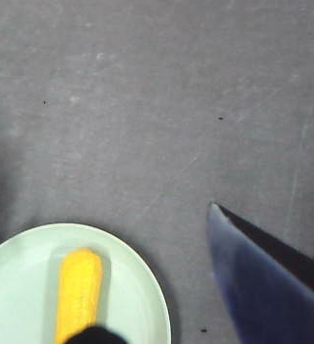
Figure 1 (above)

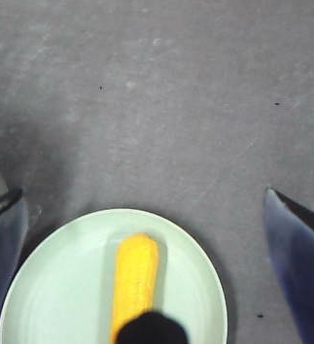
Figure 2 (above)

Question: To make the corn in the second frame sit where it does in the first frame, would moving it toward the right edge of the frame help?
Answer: No.

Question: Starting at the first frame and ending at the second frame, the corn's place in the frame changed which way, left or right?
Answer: Right.

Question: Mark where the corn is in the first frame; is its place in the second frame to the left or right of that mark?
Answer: Right.

